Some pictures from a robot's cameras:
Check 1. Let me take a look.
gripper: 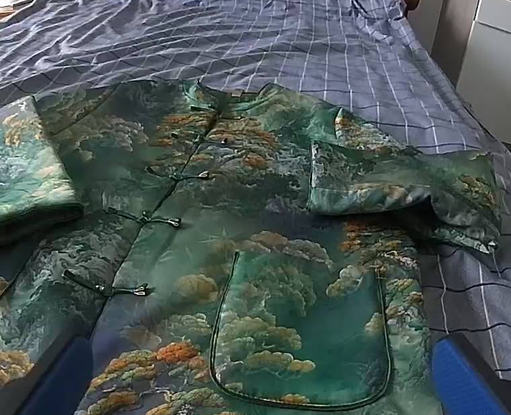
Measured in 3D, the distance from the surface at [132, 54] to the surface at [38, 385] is 0.937 metres.
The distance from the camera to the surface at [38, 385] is 0.081 metres.
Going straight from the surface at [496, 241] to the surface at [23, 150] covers 0.574 metres.
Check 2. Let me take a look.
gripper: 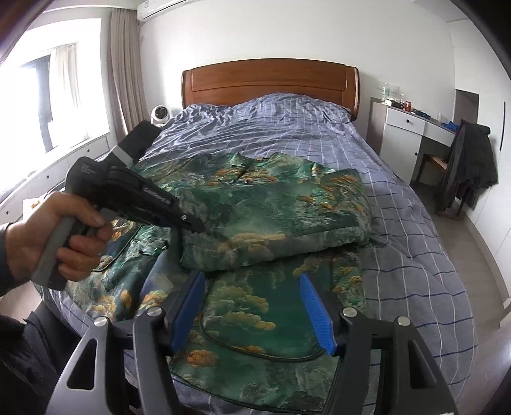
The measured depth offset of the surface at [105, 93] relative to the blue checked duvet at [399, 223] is 1.164 metres.
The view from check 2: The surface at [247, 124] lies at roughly 1.231 metres from the camera.
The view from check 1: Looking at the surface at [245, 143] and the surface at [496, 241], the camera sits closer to the surface at [496, 241].
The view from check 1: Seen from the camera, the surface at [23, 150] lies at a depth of 0.470 metres.
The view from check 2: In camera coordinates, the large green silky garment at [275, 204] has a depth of 0.311 metres.
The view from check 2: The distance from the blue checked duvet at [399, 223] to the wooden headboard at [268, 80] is 1.834 metres.
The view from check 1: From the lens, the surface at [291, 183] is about 0.506 metres away.
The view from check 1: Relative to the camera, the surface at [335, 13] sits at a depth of 1.404 metres.
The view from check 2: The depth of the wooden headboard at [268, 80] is 1.539 metres.
